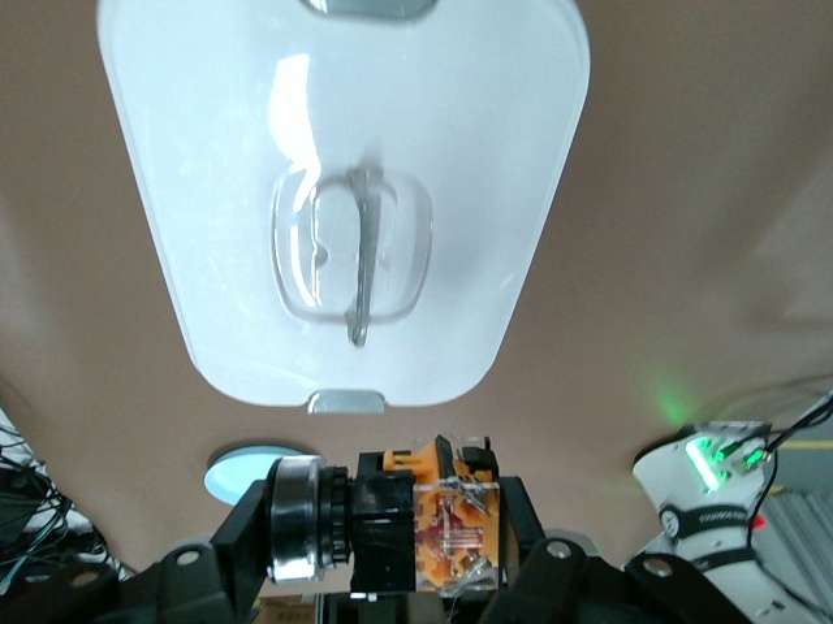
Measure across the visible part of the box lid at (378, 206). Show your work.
Actual size ≈ 23.5 cm
Edges: (143, 206), (549, 206)
Size in the image = 549 − 143 = 406 px
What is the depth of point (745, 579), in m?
0.67
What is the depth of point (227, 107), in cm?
24.6
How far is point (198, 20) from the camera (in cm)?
21.8
